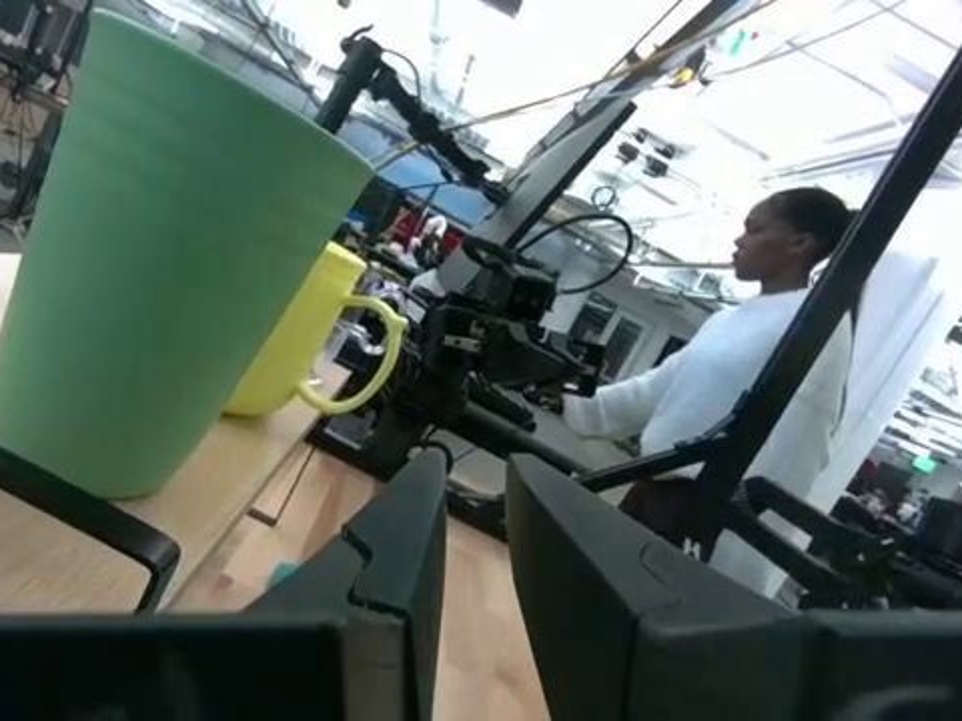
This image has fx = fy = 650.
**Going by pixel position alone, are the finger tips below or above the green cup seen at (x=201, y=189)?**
Below

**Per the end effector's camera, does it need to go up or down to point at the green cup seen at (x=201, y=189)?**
up

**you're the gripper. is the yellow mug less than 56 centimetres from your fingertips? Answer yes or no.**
Yes

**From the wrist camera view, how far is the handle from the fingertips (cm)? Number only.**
24.3

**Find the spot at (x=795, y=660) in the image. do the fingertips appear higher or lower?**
Higher

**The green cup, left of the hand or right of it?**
left

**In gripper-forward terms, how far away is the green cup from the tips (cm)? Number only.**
6.7

